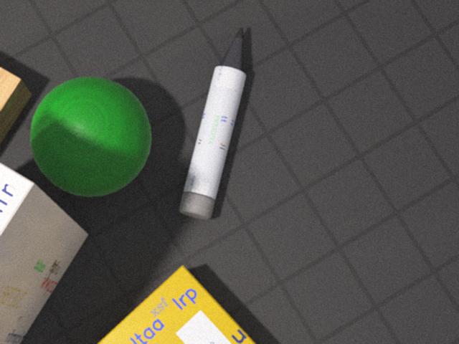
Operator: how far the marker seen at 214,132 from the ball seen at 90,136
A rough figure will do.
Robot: That's roughly 0.08 m.
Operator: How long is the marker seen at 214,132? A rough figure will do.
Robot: around 0.12 m
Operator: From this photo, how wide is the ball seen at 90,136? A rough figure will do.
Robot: I'd say 0.06 m.
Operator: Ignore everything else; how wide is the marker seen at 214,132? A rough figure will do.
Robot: Probably around 0.02 m.
